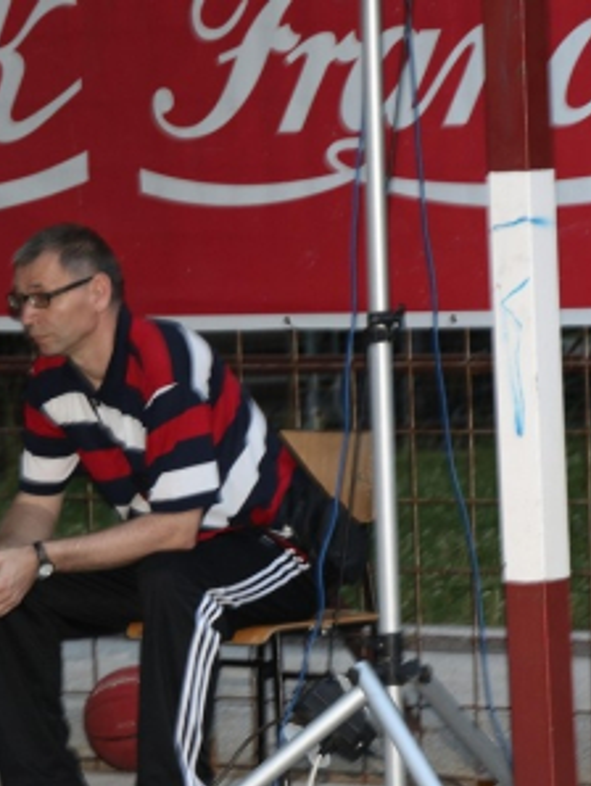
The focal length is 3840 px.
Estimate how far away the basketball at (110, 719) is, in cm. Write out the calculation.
Opposite edges: (120, 667), (116, 770)
Physical size ≈ 27.5 cm
Apparent size = sqrt((120 - 116)^2 + (770 - 667)^2) = 103 px
Distance from the camera = focal length * physical size / apparent size = 3840 * 27.5 / 103 = 1025.2 cm
